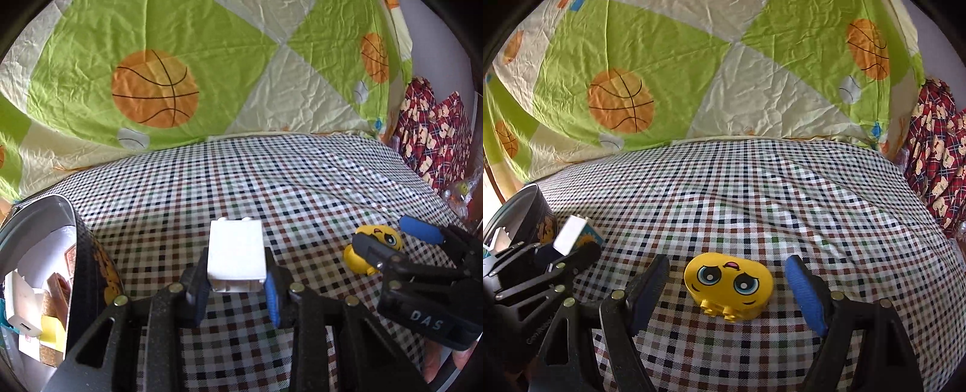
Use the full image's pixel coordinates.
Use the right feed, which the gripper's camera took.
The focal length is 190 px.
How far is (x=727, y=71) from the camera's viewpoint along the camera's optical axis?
27.1 cm

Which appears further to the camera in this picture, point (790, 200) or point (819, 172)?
point (819, 172)

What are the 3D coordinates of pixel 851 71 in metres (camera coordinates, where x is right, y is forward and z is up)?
(0.264, 0.242, 0.287)

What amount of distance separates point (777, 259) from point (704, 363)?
0.111m

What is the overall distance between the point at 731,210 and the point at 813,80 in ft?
1.019

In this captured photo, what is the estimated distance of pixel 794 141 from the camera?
0.359 m

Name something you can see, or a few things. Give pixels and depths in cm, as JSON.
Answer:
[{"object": "yellow face brick", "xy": [728, 285], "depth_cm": 11.6}]

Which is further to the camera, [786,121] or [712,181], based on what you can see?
[786,121]

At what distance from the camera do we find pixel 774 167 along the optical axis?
28.6 cm

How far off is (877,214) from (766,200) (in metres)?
0.159

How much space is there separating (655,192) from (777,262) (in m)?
0.192

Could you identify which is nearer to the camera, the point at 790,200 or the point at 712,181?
the point at 790,200

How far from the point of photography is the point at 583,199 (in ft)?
0.850

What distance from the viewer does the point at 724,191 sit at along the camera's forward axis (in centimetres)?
24.8

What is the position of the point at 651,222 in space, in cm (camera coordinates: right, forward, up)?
(-8.9, 20.9, -1.8)

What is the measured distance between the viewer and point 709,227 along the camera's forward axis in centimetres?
19.8

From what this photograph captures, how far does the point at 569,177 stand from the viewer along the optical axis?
340 mm

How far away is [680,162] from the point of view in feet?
1.038
